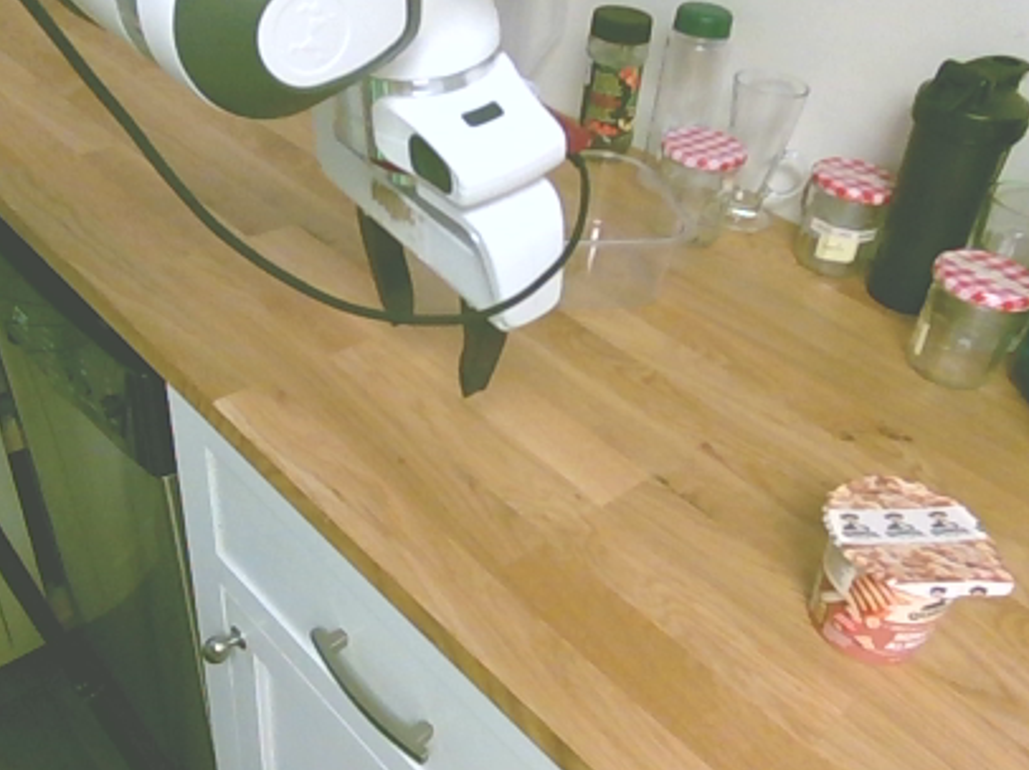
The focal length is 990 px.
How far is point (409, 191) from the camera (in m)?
0.547
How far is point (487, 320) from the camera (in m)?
0.569
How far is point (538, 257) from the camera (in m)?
0.502
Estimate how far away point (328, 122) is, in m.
0.587
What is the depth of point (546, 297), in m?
0.522
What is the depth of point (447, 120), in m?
0.474
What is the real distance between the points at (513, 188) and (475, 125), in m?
0.035
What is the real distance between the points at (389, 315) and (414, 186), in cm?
14.2
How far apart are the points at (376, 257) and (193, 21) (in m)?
0.272
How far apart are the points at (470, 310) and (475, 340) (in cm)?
2.2
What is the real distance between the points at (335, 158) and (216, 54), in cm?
22.2
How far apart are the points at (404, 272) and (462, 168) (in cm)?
19.4
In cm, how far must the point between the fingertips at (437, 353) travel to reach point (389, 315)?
4.3
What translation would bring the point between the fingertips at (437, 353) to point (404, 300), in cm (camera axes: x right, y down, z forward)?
-2.3, -3.6, 1.0
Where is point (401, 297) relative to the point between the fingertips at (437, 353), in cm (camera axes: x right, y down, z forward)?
-2.4, -3.8, 0.7
